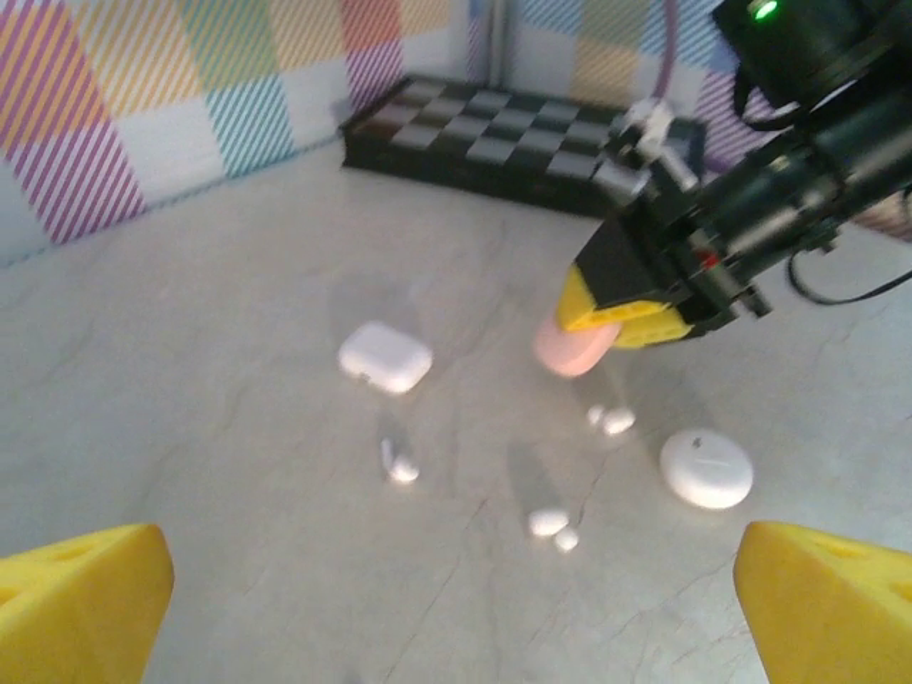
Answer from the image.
(1) How far should the jaws open to grab the closed white oblong case at pixel 385,356?
[A] 11.1 centimeters
[B] 3.0 centimeters
[C] 1.6 centimeters
[D] 5.8 centimeters
Solution: [D]
(2) Please report the distance between the lens and the round white case at pixel 706,468.
[A] 30.6 centimeters
[B] 20.2 centimeters
Solution: [A]
(3) What's the straight distance from the round white case at pixel 706,468 over to the closed white oblong case at pixel 385,356?
[A] 20.0 centimeters
[B] 11.4 centimeters
Solution: [A]
